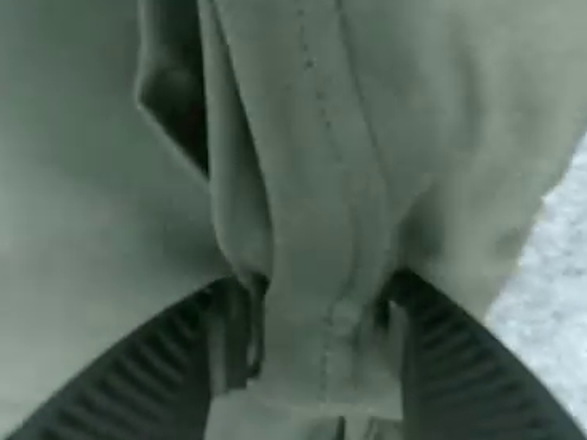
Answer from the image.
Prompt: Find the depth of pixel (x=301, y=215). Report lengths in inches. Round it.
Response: 5 inches

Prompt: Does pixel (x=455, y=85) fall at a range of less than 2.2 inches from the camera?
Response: Nope

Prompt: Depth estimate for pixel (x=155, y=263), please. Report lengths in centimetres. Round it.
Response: 14 centimetres

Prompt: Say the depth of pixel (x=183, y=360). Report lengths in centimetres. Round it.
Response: 11 centimetres

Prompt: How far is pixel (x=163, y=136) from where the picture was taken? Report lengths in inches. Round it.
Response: 5 inches

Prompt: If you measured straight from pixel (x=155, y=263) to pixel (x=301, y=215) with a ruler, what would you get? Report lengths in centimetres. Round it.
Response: 3 centimetres

